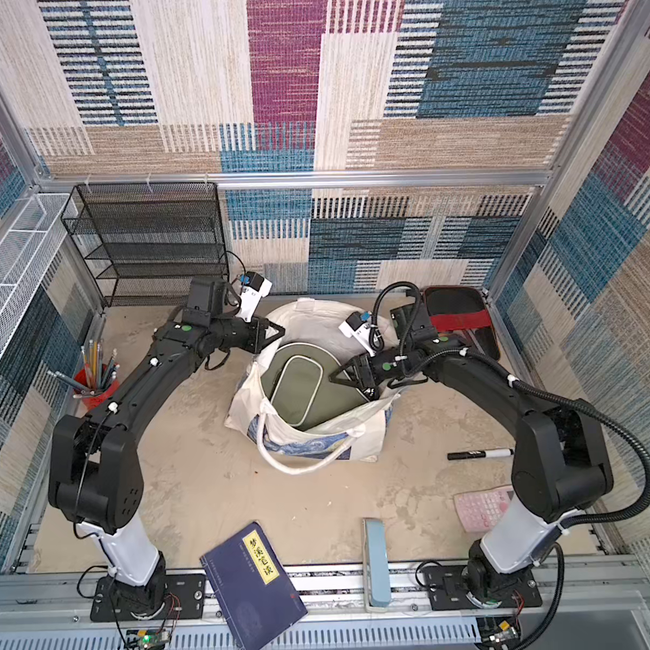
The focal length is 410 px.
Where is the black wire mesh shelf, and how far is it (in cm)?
(164, 237), 111.7 cm
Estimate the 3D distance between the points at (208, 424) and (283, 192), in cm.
59.2
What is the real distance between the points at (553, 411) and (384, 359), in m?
0.310
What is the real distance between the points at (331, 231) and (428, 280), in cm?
35.9
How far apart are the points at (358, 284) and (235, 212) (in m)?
0.431
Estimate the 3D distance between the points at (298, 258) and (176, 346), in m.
0.641
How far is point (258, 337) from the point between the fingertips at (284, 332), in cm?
10.8
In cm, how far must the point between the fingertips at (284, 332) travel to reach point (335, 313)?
11.7
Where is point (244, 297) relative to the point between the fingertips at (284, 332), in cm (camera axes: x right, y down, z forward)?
-7.6, -6.5, -7.2
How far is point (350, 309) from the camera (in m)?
0.841
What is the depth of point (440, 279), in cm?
124.0
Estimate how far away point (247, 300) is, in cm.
76.5
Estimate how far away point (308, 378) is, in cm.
83.8
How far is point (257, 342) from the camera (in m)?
0.746
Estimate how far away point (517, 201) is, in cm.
103.8
